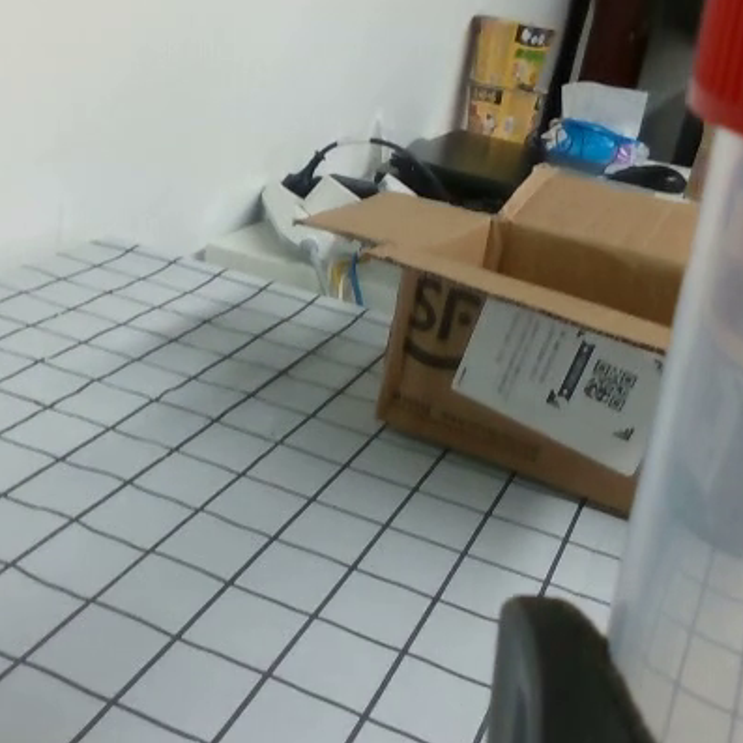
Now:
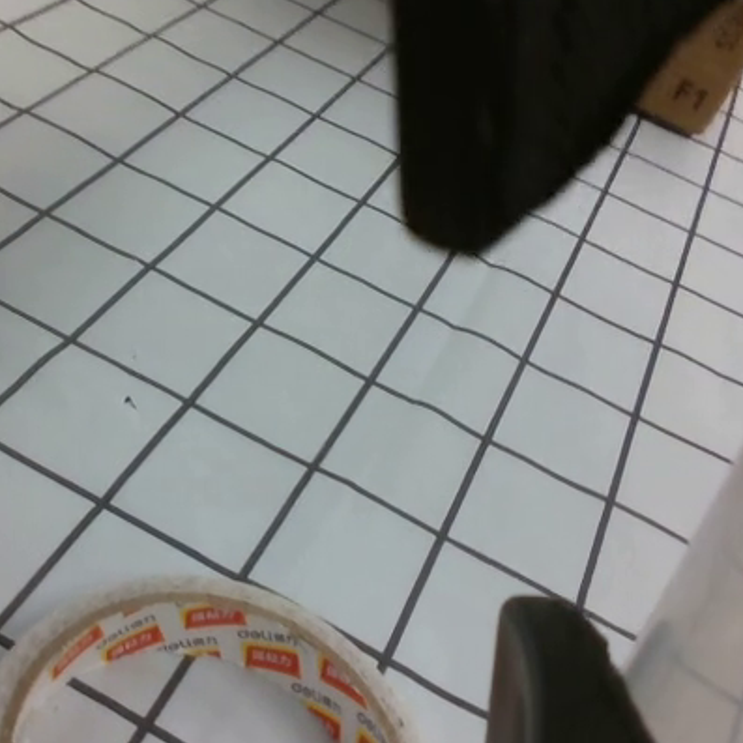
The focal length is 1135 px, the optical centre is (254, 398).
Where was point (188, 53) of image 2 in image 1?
[232, 522]
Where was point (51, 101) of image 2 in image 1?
[113, 588]
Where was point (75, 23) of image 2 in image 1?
[131, 508]
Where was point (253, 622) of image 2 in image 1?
out of view
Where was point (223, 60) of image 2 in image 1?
[264, 524]
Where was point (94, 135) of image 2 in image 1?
[152, 615]
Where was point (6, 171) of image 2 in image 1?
[77, 664]
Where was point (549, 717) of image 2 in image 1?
on the gripper
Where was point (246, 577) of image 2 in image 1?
out of view
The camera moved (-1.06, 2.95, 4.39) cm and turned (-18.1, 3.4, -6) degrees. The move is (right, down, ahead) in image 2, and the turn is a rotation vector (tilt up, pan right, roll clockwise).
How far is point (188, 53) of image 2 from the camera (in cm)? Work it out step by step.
Same point in image 1: (232, 522)
Lens distortion: small
Without the rotation = (232, 522) rotated by (18.1, -3.4, 6) degrees = (169, 153)
Disparity in y = 153 - 53 = 100 px
Pixels from centre = 153 - 398 = -245 px
Depth = (focal length · move down - pixels from centre · move ahead) / disparity = (1135 · 2.95 - (-245) · 4.39) / 100 = (3348.25 - (-1075.55)) / 100 = 4423.8 / 100 = 44.2 cm
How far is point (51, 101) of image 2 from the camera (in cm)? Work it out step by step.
Same point in image 1: (113, 588)
Lens distortion: small
Without the rotation = (113, 588) rotated by (18.1, -3.4, 6) degrees = (43, 207)
Disparity in y = 207 - 101 = 106 px
Pixels from centre = 207 - 398 = -191 px
Depth = (focal length · move down - pixels from centre · move ahead) / disparity = (1135 · 2.95 - (-191) · 4.39) / 106 = (3348.25 - (-838.49)) / 106 = 4186.74 / 106 = 39.5 cm
